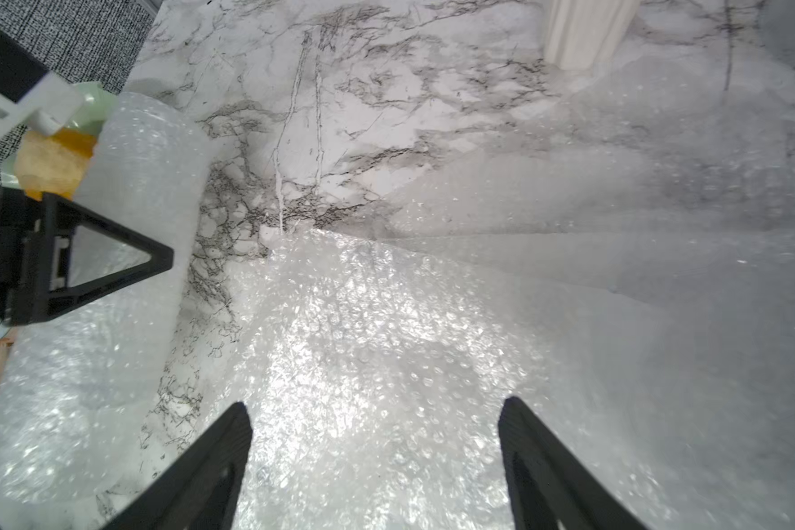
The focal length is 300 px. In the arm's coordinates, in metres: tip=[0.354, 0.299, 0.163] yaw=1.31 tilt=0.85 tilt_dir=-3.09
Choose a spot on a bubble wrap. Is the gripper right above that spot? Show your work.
Bubble wrap: at (390, 343)
Where the gripper would land: (432, 391)
Gap right in the picture ~ -0.032 m
Gap up in the picture ~ 0.033 m
Picture right, in the arm's axes = (cos(yaw), sin(yaw)) = (cos(1.31), sin(1.31)) = (0.258, 0.966)
Picture up, in the arm's axes = (-sin(yaw), cos(yaw)) = (-0.966, 0.258)
Move = gap right * picture right + gap up * picture up = -0.032 * (0.258, 0.966) + 0.033 * (-0.966, 0.258) = (-0.040, -0.022) m
Goal = tip + move = (0.354, 0.299) + (-0.040, -0.022) = (0.314, 0.277) m
Distance to move = sqrt((-0.040)**2 + (-0.022)**2) = 0.046 m
Lined up (within 0.02 m)? 0.046 >= 0.02, so no
